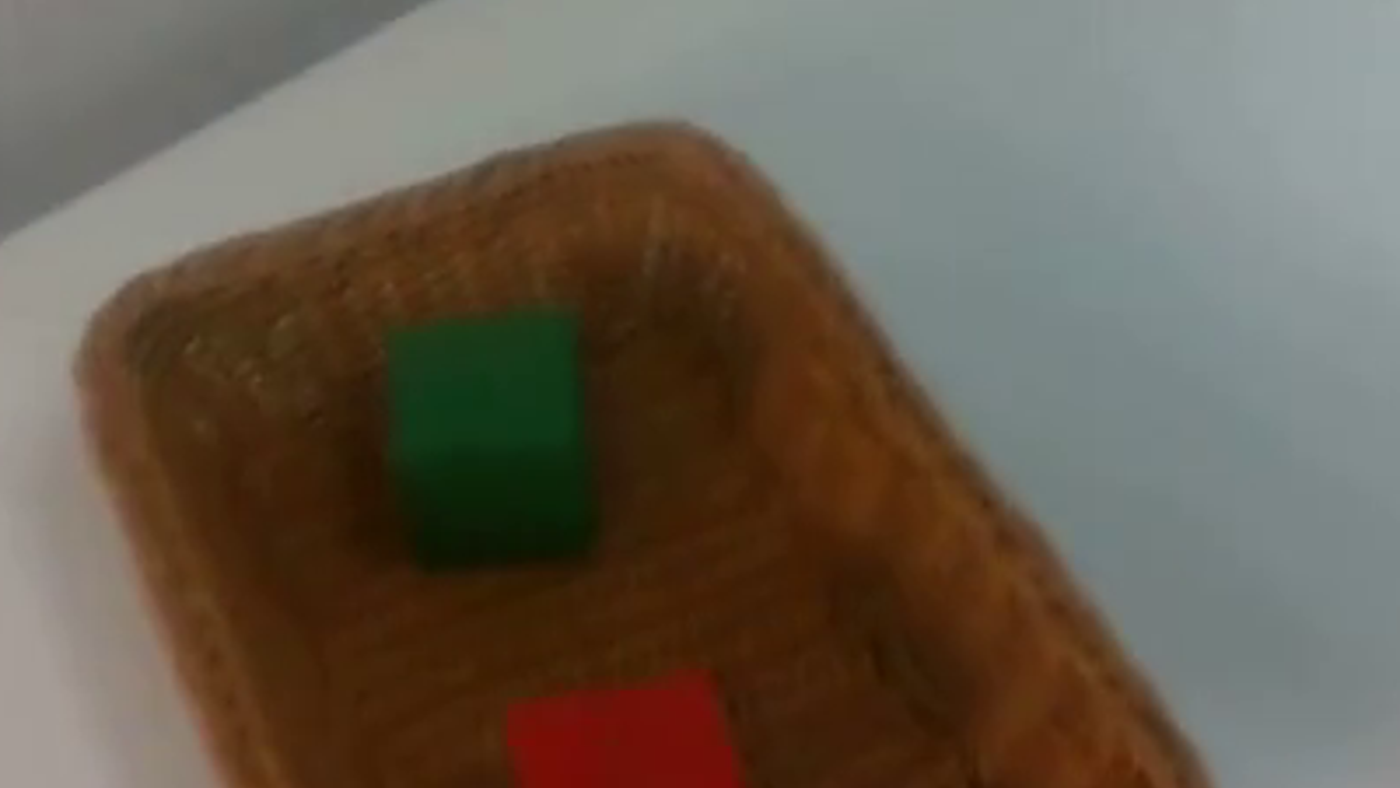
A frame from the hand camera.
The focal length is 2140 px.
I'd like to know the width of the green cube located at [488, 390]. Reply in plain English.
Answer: My estimate is 49 millimeters.
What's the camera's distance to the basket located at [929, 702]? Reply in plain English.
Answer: About 541 millimeters from the camera.
